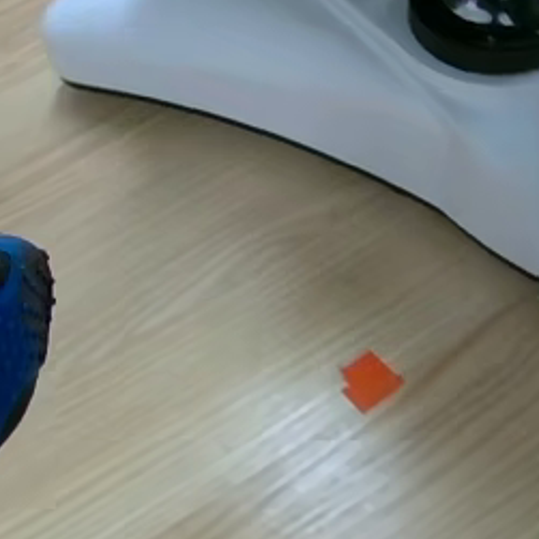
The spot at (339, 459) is 0.0 centimeters above the table.
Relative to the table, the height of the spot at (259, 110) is 3.0 centimeters.
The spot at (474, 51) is 8.2 centimeters above the table.
